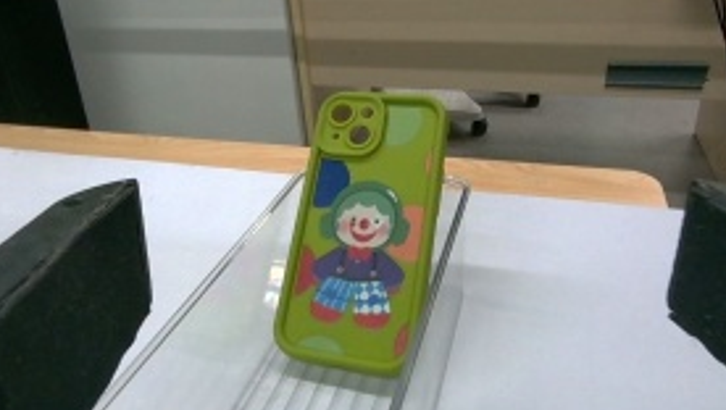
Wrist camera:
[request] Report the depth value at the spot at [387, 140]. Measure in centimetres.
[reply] 31.8
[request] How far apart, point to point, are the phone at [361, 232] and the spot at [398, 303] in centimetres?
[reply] 4.3
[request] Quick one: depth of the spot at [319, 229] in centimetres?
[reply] 31.1
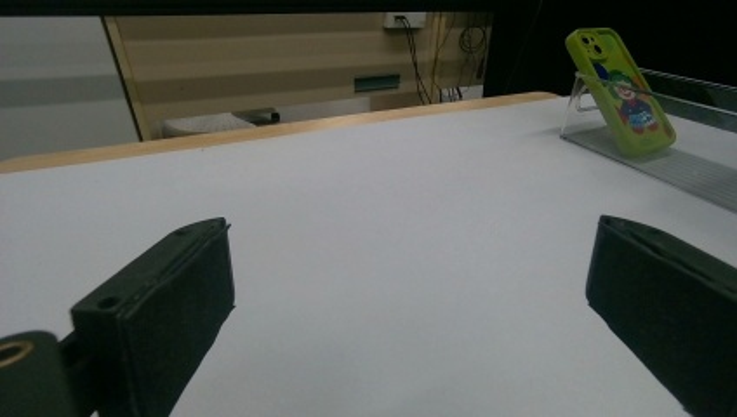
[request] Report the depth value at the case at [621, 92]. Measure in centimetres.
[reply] 37.0
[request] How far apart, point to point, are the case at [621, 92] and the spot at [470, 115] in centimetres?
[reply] 17.6
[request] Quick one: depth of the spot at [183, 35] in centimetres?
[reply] 120.5
